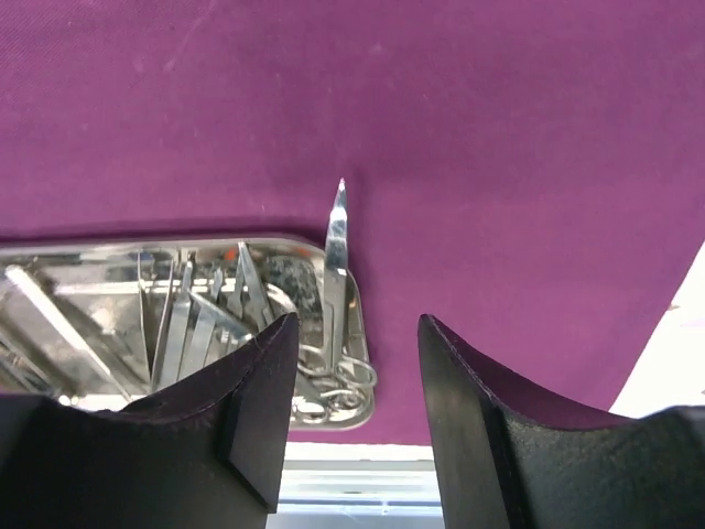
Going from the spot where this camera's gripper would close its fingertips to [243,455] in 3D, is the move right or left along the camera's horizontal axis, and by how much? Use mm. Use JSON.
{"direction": "left", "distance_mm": 20}

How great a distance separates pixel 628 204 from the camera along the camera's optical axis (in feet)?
0.564

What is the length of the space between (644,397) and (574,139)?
0.625ft

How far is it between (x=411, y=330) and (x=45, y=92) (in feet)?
0.615

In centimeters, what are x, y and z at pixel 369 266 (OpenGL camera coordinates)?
(0.4, 0.2, -20.3)

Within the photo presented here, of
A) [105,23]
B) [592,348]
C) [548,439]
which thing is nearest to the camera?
[548,439]

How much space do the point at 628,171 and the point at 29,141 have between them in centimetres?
23.2

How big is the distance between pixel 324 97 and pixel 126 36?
0.221 ft

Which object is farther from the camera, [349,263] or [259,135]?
[349,263]

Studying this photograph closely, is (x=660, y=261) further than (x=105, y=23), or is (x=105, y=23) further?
(x=660, y=261)

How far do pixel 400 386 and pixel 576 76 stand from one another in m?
0.193

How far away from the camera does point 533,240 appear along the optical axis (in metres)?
0.187

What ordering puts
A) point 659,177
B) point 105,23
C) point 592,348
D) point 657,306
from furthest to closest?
point 592,348, point 657,306, point 659,177, point 105,23

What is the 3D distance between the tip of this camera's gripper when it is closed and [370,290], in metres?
0.065

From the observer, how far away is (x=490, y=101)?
0.486ft

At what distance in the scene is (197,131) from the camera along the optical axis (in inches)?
6.38

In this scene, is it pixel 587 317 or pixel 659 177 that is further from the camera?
pixel 587 317

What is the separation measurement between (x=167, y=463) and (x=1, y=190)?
0.645 feet

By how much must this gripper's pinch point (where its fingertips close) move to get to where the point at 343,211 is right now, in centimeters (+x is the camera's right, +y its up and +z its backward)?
(-0.6, 4.3, -3.1)

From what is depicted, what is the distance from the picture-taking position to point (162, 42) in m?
0.141

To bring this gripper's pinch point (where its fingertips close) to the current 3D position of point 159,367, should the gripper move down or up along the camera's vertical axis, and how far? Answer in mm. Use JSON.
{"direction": "down", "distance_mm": 42}

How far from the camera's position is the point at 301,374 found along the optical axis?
0.872 ft

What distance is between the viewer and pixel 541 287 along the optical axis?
20.5cm

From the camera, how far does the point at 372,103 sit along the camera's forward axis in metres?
0.151

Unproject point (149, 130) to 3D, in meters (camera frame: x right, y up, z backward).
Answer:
(-0.080, 0.053, -0.163)

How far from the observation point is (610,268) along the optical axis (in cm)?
19.5

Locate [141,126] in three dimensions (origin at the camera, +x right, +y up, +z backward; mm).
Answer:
(-83, 55, -162)
